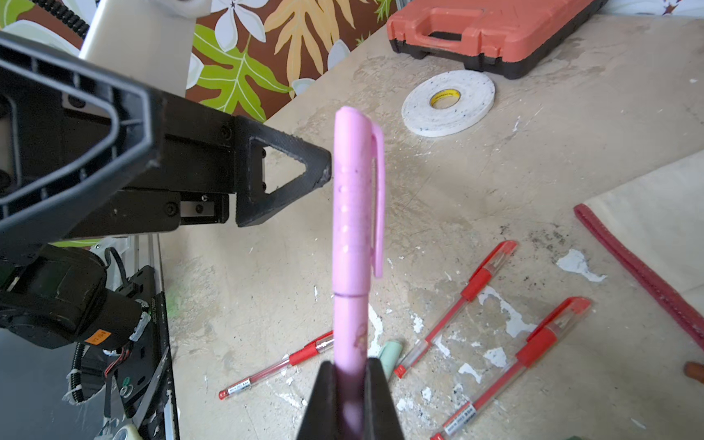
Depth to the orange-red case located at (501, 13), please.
The range from the camera to the orange-red case located at (501, 13) is 0.367 metres.
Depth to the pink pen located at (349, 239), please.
The range from the camera to the pink pen located at (349, 239) is 0.088 metres.
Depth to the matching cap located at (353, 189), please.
The range from the camera to the matching cap located at (353, 189) is 0.088 metres.
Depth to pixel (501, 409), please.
The range from the camera to pixel (501, 409) is 0.197 metres.
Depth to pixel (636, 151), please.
The range from the camera to pixel (636, 151) is 0.262 metres.
